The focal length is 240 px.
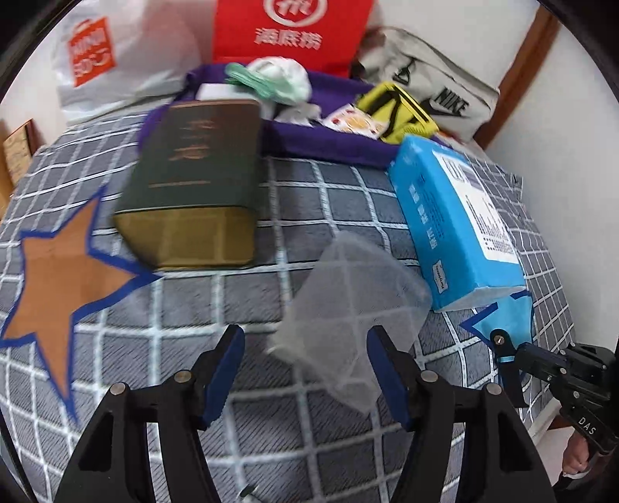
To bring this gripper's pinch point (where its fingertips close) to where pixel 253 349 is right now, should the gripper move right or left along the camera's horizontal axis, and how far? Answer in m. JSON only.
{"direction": "left", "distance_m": 0.030}

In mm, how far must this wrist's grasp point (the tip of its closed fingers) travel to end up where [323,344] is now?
18

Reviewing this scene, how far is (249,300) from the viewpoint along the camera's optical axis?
142mm

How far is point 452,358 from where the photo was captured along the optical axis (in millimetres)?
150

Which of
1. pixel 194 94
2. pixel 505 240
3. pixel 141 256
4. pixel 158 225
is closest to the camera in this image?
pixel 158 225

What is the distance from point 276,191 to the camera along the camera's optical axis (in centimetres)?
18.6

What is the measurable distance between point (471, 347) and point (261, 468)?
0.181 meters

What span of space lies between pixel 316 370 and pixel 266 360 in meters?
0.030

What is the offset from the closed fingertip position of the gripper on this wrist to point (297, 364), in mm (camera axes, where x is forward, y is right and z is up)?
(0, -4, -21)

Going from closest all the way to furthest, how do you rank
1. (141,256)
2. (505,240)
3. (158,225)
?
1. (158,225)
2. (141,256)
3. (505,240)

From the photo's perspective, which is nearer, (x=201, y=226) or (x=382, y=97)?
(x=201, y=226)

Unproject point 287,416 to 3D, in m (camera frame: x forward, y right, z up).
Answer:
(0.114, -0.010, -0.083)

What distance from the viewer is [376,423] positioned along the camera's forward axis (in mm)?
121

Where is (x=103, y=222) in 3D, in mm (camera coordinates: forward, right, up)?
(139, -166, 38)

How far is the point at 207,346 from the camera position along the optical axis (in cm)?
12.3

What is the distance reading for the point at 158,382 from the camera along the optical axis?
0.346ft

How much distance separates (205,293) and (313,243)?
8.3cm

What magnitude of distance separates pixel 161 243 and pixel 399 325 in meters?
0.160

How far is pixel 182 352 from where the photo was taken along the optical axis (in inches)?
4.64

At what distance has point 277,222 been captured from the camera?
0.173 metres

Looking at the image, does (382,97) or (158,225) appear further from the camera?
(382,97)

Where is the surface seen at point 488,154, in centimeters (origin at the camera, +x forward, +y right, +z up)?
(50.9, 56.9, 35.6)

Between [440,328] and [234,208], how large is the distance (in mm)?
167

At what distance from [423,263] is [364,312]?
0.233 feet

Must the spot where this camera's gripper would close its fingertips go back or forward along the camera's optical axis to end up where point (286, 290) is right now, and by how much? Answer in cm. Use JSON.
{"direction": "forward", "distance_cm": 2.0}

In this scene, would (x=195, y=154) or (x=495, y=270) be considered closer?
(x=195, y=154)

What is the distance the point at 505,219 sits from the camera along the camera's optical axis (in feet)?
0.882
